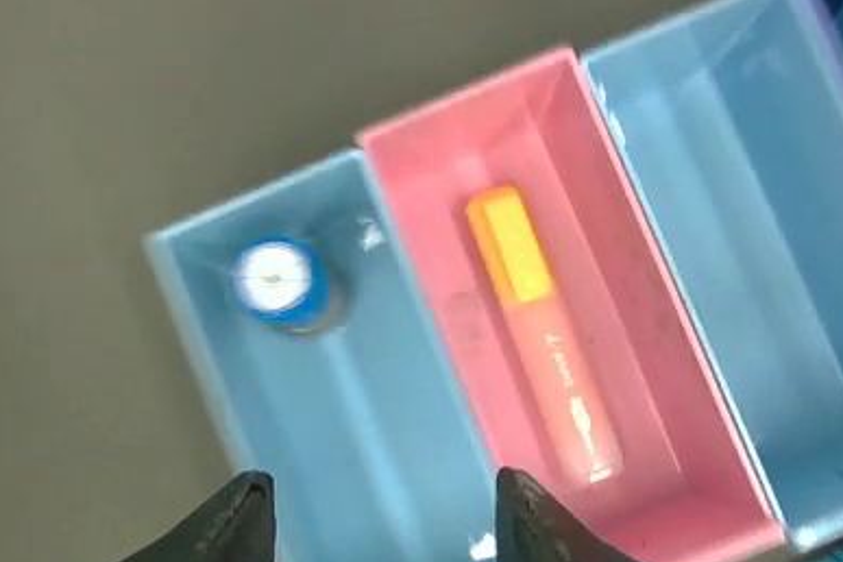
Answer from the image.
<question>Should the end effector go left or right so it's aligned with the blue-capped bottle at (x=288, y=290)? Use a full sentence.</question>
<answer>To bring the tool in line with the blue-capped bottle at (x=288, y=290), nudge it left.</answer>
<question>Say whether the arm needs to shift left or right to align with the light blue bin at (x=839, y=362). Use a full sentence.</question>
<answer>The side of the gripper that the light blue bin at (x=839, y=362) is on is the right.</answer>
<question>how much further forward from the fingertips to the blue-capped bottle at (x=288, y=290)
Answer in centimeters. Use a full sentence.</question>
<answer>Along the gripper's pointing direction, the blue-capped bottle at (x=288, y=290) lies ahead of the fingertips by 11.8 cm.</answer>
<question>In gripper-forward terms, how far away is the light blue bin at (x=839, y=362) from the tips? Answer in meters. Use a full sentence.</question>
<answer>For the fingertips to be even with the light blue bin at (x=839, y=362), the arm must advance 0.137 m.</answer>
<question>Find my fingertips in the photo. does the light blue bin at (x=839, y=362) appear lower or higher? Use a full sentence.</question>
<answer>The light blue bin at (x=839, y=362) is higher in the photo.</answer>
